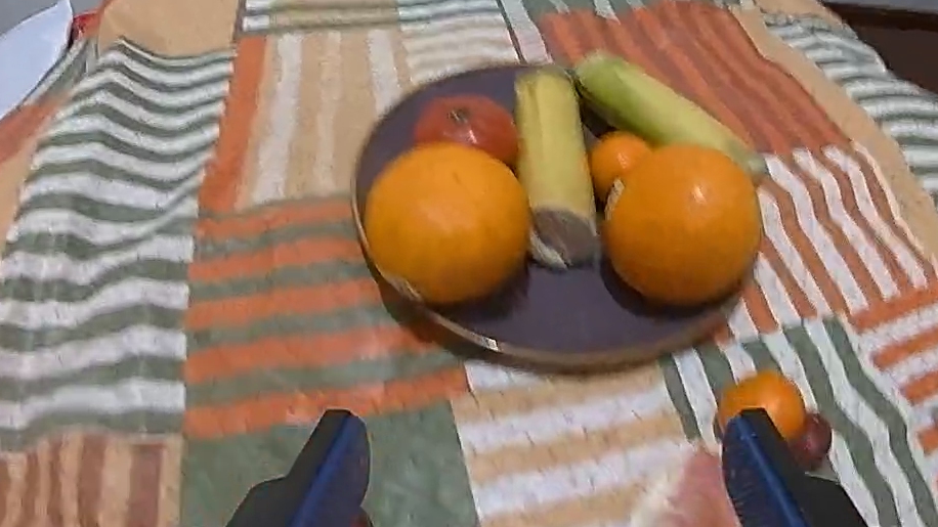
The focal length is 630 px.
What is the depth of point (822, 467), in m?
0.227
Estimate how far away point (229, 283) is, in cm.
25.4
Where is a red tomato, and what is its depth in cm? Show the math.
Pixel: (475, 122)
Endpoints: (421, 112), (517, 136)
Span in pixels = √((517 - 421)² + (136 - 112)²) = 99 px
True span ≈ 4.4 cm
Distance from the camera = focal length × true span / span in pixels = 630 × 4.4 / 99 = 28.0 cm
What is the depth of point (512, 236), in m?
0.234
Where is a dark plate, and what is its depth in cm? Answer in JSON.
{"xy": [584, 315], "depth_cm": 26.5}
